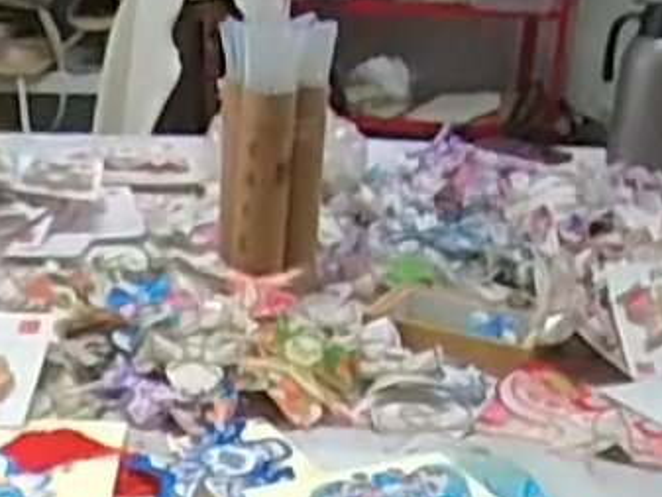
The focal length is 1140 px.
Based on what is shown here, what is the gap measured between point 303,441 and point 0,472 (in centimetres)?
26.5

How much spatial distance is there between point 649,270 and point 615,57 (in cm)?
101.9

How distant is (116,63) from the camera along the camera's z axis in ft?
8.500

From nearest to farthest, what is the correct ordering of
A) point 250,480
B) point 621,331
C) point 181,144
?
point 250,480 < point 621,331 < point 181,144

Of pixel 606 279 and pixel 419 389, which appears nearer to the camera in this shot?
pixel 419 389

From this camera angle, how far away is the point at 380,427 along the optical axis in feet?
3.239

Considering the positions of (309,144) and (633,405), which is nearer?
(633,405)

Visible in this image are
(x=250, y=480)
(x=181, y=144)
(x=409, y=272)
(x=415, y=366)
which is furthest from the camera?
(x=181, y=144)

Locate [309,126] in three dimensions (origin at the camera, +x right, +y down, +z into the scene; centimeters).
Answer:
(-2.4, -13.3, 125.6)

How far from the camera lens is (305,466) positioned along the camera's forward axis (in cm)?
85.9

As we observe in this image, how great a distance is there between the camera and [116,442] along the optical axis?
906mm

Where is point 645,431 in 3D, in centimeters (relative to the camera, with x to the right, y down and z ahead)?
(28.0, 16.4, 102.2)

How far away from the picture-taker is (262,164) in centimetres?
122.8

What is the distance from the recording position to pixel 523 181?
159.0 cm

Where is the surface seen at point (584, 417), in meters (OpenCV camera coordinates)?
(0.231, 0.155, 1.043)

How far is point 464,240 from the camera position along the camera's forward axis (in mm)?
1444

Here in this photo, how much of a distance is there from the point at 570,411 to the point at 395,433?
183 millimetres

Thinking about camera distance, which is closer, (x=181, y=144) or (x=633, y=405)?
(x=633, y=405)

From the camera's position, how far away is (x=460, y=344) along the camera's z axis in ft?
3.711

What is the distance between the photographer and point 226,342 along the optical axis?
105.5cm

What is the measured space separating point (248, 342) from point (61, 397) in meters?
0.177

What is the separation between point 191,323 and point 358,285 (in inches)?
10.62

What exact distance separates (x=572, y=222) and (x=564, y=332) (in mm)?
383
